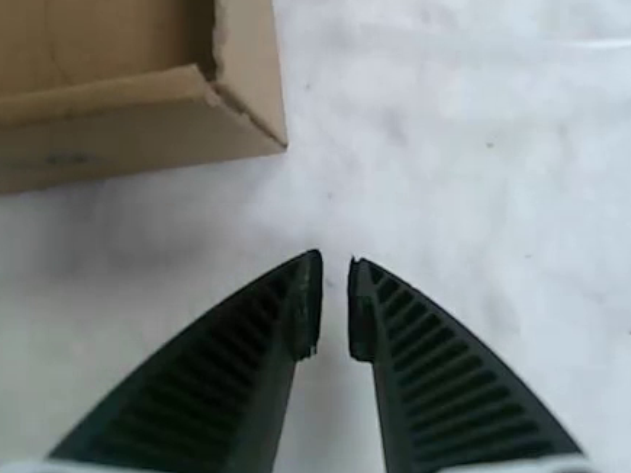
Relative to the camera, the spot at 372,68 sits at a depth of 16.8 cm.
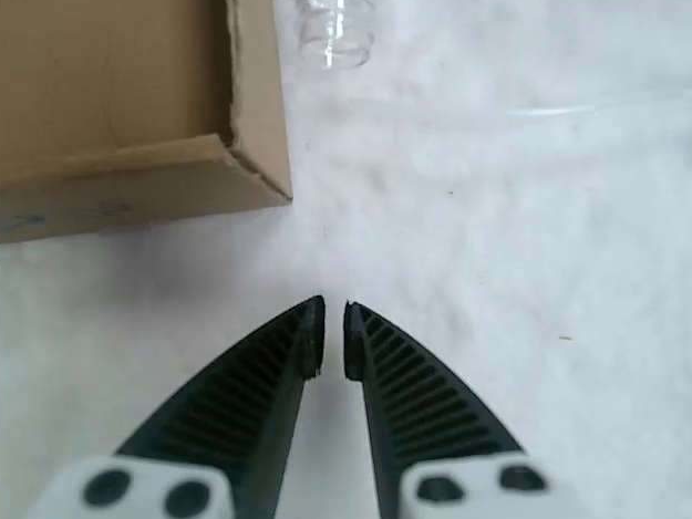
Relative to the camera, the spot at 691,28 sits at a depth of 15.4 cm.
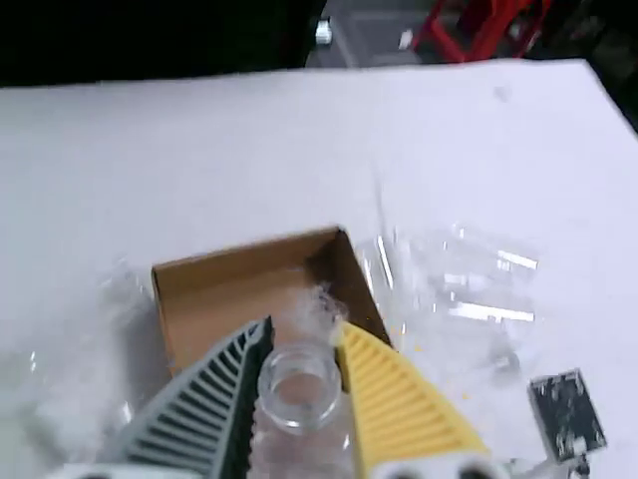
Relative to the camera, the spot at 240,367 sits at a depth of 10.5 cm.
